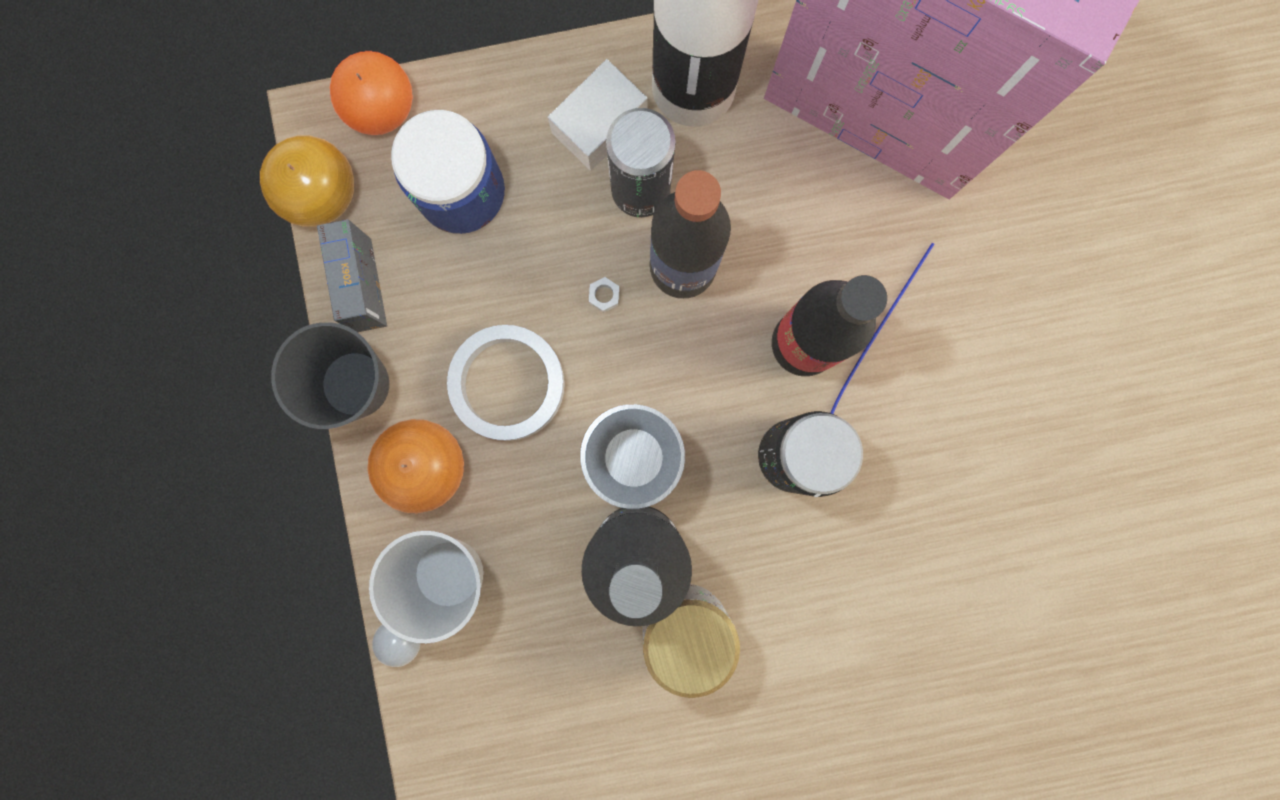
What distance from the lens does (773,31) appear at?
88.8cm

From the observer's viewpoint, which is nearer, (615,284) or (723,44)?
(723,44)

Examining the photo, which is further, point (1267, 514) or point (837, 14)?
point (1267, 514)

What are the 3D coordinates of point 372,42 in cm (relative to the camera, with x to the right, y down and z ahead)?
(-43.7, -58.4, 160.0)

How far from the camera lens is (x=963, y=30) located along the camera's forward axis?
24.62 inches

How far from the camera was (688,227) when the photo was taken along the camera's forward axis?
26.66 inches

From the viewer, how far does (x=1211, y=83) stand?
0.884 m

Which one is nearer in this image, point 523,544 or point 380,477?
point 380,477

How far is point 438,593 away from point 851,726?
0.375 m

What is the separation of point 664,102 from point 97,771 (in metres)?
1.373

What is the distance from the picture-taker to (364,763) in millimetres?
1520

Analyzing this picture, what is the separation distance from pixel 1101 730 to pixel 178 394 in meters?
1.372

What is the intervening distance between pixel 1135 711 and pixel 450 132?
75.5 cm

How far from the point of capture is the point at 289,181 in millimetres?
808

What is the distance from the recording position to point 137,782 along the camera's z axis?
1.518 meters

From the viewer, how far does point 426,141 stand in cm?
77.5

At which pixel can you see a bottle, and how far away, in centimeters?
(636, 561), 58.2 centimeters

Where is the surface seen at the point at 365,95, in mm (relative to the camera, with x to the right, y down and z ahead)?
(-230, -255, 821)
